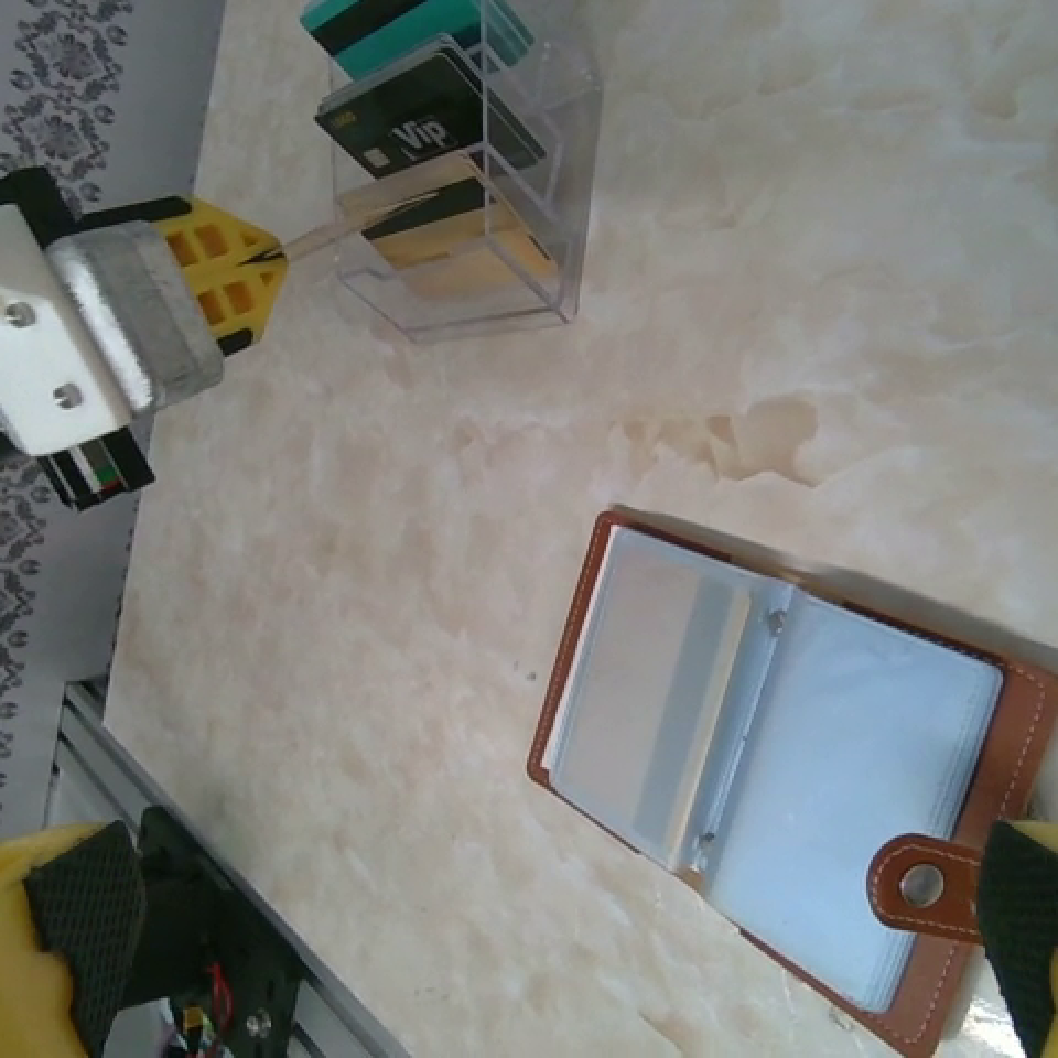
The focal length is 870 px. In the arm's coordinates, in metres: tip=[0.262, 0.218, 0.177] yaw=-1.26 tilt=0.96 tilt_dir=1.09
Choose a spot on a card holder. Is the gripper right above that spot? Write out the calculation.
Card holder: at (799, 772)
Going straight down, the gripper lands at: (1034, 764)
Gap right in the picture ≈ -0.059 m
Gap up in the picture ≈ -0.005 m
Picture right, in the arm's axes = (cos(yaw), sin(yaw)) = (cos(-1.26), sin(-1.26)) = (0.306, -0.952)
Picture up, in the arm's axes = (-sin(yaw), cos(yaw)) = (0.952, 0.306)
Move = gap right * picture right + gap up * picture up = -0.059 * (0.306, -0.952) + (-0.005) * (0.952, 0.306) = (-0.023, 0.055) m
Target = tip + move = (0.262, 0.218) + (-0.023, 0.055) = (0.239, 0.273) m
Distance to move = sqrt((-0.023)^2 + 0.055^2) = 0.060 m
Lined up (within 0.02 m)? 0.060 >= 0.02, so no
